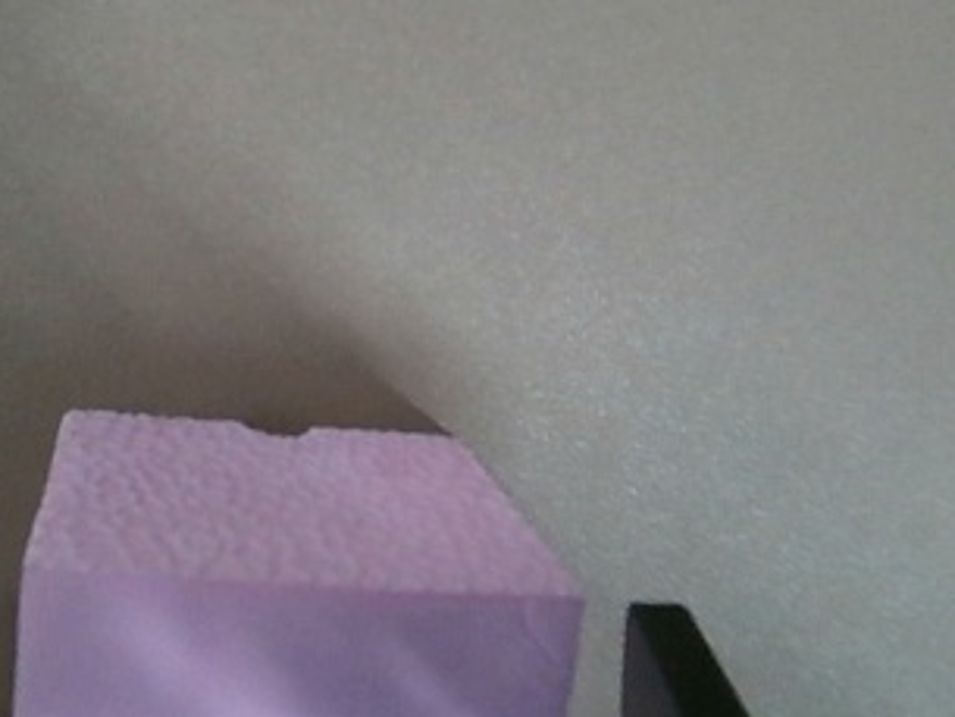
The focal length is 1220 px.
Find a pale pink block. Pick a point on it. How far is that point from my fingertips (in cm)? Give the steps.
Where the fingertips would meet: pixel (268, 666), depth ~ 16.4 cm
Pale pink block: pixel (295, 655), depth ~ 12.4 cm
Forward = object depth - fingertip depth = 12.4 - 16.4 = -4.0 cm
Right of the fingertips ~ 0.5 cm
Down from the fingertips ~ -1.6 cm
Total distance = sqrt(forward**2 + right**2 + down**2) = sqrt((-4.0)**2 + 0.5**2 + (-1.6)**2) = 4.3 cm
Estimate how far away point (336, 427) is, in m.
0.19
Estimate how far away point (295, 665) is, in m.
0.12
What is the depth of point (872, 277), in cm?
19.5
